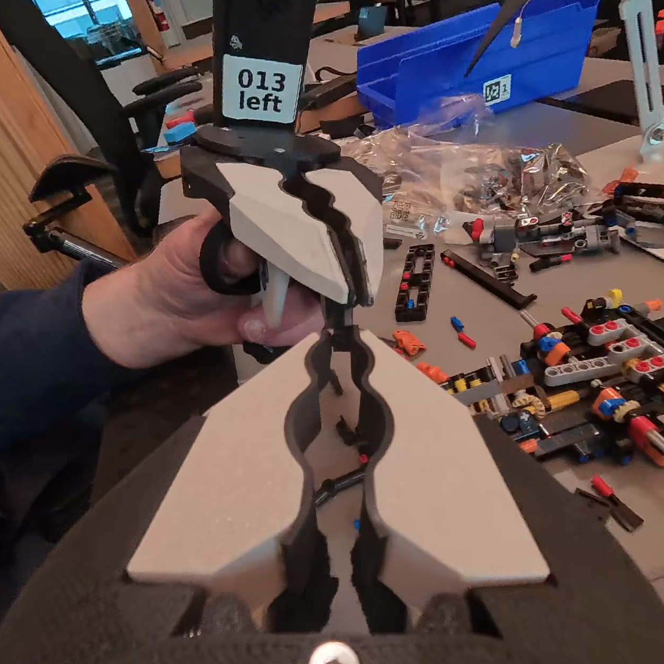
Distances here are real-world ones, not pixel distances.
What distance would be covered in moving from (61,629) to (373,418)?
6.8 cm

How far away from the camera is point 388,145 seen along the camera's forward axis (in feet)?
1.686

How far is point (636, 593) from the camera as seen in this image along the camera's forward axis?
0.187ft

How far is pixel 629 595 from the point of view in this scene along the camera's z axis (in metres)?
0.057

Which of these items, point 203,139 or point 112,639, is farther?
point 203,139

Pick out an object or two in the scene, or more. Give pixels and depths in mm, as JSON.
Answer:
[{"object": "large multicoloured lego assembly", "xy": [630, 394], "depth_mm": 204}]

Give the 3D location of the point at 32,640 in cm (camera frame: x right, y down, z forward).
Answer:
(-3.9, 4.0, 5.2)

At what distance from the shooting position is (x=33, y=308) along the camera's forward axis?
0.317 meters

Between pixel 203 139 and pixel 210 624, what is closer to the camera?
pixel 210 624

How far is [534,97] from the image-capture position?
65.7cm

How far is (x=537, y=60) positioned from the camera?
2.046 ft

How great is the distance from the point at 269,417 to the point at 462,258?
315 millimetres

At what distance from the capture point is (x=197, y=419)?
93 mm

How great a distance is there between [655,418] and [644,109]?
0.355 m

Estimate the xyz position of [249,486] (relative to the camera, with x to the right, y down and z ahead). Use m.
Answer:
(-0.015, 0.028, 0.075)

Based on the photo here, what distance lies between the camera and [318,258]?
0.464ft

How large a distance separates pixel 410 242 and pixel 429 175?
67mm
